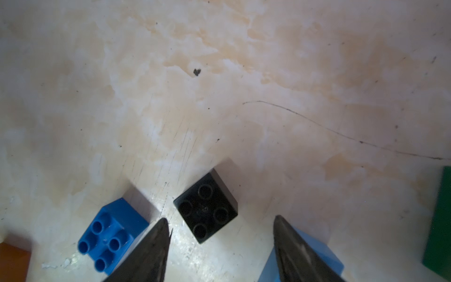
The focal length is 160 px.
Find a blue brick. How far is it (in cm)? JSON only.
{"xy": [118, 224], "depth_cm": 10.8}
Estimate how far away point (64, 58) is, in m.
0.141
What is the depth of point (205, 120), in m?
0.125
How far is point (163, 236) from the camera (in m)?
0.086
